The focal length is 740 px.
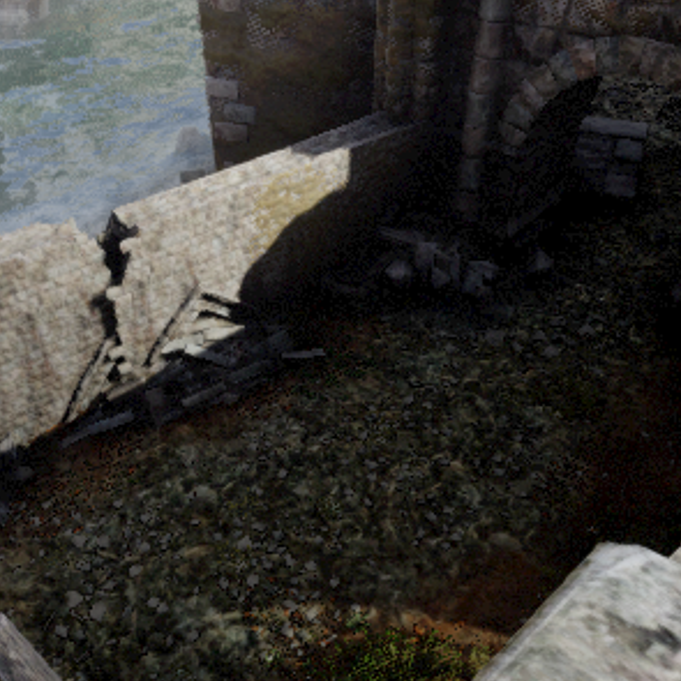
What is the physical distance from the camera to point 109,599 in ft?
28.0

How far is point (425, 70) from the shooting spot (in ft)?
40.1

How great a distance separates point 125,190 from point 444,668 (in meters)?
16.6

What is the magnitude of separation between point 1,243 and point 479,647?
26.0ft

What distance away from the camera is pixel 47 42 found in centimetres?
3075

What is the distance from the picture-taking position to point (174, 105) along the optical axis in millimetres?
26271

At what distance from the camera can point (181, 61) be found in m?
29.2

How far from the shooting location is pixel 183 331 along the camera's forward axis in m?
11.4

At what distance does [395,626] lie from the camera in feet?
27.3

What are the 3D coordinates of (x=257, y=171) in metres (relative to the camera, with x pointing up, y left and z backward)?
(2.59, 1.36, -11.68)

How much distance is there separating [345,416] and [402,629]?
3.32 m

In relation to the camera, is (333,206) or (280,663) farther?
(333,206)

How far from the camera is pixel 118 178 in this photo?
21939 mm

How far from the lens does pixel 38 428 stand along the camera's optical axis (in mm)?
10614

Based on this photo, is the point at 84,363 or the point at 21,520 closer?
the point at 21,520

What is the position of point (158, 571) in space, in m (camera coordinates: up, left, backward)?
(-2.90, 2.30, -8.83)

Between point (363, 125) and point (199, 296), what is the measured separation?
4.18 metres

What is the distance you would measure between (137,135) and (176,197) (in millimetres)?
15235

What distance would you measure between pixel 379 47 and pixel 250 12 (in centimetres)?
300

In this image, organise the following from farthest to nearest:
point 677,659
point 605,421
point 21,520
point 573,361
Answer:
point 573,361 > point 605,421 > point 21,520 > point 677,659

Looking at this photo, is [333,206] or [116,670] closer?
[116,670]

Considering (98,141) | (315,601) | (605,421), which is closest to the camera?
(315,601)

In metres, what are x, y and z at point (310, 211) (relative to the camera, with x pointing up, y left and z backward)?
(2.01, 0.55, -11.95)
